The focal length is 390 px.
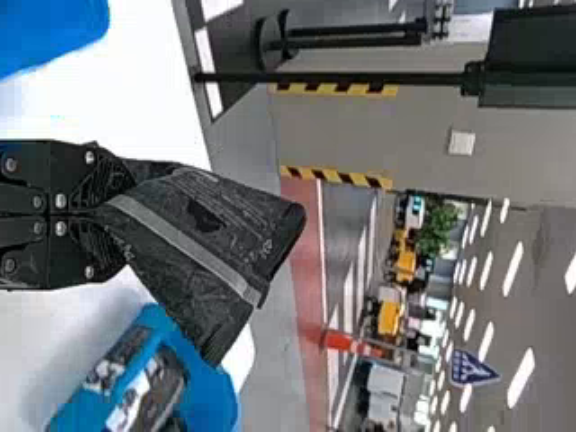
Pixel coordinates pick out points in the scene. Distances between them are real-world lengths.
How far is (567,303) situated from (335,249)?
251.9cm

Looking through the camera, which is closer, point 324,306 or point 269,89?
point 269,89

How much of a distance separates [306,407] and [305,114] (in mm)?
3920

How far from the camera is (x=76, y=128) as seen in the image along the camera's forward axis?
1.200 feet

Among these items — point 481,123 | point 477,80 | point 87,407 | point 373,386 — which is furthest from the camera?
point 373,386

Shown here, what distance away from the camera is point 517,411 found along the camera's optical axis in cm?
492.5

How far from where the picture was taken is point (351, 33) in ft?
7.29

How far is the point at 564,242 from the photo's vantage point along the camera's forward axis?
185.43 inches

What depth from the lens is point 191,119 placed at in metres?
0.54

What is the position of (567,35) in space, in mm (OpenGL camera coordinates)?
(866, 564, -1266)

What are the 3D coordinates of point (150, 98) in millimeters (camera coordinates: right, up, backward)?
(-166, 142, -456)

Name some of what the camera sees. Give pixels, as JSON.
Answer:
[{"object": "black packet", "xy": [209, 225]}]

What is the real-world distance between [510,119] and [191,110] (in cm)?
205.9

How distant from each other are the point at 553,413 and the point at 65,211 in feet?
17.33

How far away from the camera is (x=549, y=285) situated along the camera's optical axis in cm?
482.8

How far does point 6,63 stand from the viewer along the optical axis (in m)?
0.25

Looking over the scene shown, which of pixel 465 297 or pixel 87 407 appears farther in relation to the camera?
pixel 465 297

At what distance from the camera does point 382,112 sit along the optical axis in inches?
91.23
